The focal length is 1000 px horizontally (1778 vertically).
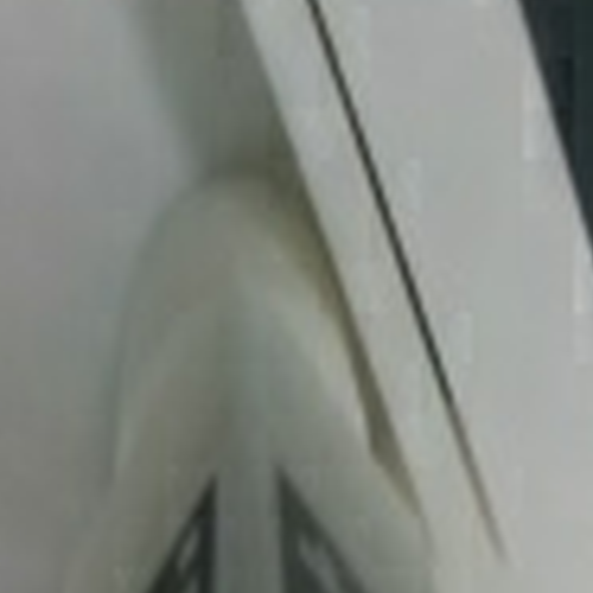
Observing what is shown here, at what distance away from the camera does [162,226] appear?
5.89 inches

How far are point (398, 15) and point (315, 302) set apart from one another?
24 millimetres

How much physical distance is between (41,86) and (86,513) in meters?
0.04

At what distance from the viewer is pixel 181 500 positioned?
0.336 ft

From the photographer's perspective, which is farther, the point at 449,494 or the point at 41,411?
the point at 41,411

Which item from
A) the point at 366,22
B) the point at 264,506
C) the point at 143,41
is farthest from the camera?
the point at 143,41

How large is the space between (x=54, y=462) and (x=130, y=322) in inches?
0.84

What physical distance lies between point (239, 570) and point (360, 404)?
53mm

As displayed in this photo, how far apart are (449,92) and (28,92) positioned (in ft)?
0.20

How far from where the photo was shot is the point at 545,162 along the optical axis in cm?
12.7

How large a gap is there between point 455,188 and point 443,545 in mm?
29

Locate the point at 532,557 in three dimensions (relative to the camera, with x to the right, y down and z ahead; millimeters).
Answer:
(32, 20, 139)

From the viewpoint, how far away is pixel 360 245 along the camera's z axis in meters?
0.13

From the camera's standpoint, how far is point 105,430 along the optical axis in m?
0.16

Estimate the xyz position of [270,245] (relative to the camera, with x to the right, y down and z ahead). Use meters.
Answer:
(-0.003, -0.004, 0.135)

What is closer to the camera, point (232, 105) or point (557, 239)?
point (557, 239)

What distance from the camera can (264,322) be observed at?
11.5 cm

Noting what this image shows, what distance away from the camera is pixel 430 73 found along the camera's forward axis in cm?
12.3

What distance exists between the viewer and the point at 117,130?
0.488 feet

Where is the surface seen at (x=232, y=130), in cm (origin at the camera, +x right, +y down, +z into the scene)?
(-1.0, -1.4, 15.1)

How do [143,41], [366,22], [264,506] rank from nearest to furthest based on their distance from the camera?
1. [264,506]
2. [366,22]
3. [143,41]

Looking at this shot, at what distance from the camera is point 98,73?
14.6 centimetres

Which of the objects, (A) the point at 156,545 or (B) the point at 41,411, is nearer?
(A) the point at 156,545
